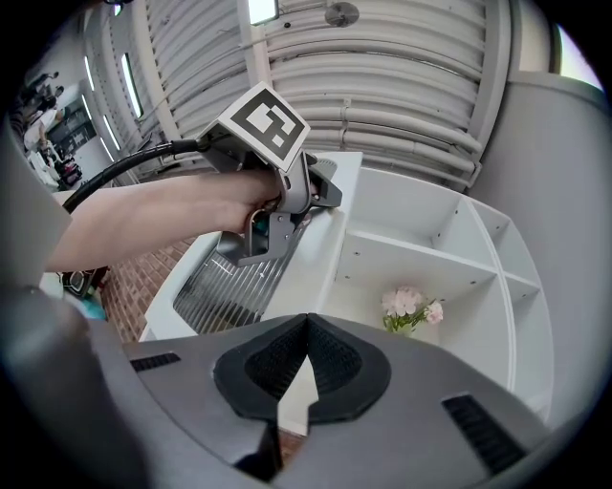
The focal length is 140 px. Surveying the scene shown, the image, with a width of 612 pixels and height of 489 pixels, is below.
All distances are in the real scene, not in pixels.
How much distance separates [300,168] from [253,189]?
47mm

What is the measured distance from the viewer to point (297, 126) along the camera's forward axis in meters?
0.111

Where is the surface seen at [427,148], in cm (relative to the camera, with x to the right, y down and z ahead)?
(81.4, -63.5, 69.4)

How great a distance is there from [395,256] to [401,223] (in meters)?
0.359

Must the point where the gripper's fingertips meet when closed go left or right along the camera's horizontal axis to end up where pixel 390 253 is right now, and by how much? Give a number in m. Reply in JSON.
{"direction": "right", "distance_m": 0.179}

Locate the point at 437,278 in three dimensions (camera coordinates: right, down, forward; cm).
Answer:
(31.0, 8.5, 26.8)

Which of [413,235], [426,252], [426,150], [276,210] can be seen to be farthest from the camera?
[426,150]

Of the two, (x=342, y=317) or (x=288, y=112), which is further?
(x=342, y=317)

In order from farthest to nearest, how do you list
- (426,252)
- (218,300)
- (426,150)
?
(426,150) > (426,252) > (218,300)

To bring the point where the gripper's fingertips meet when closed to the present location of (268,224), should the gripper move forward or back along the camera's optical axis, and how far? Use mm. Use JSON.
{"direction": "forward", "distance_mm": 32}

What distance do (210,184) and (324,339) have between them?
14.3 centimetres

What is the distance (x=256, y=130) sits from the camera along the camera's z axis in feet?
0.286

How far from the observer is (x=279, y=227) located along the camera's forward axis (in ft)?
0.482

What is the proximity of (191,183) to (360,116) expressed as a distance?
1.085 m

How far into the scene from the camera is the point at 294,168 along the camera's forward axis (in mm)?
118

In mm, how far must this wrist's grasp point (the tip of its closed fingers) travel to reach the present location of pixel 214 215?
106

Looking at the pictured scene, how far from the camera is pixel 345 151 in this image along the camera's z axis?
99.5 centimetres

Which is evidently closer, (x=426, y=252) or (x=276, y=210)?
(x=276, y=210)

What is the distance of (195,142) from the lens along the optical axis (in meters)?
0.081

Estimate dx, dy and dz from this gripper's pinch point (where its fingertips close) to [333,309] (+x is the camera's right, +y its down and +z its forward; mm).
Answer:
(85, 147, 295)

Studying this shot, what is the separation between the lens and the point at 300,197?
0.423 feet

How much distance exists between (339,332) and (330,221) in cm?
16.6

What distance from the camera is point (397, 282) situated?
1.084 ft

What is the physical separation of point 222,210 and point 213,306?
0.547 ft

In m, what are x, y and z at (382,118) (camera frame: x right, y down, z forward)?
(0.480, -0.783, 0.679)

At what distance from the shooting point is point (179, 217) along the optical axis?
3.51 inches

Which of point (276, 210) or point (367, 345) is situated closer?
point (367, 345)
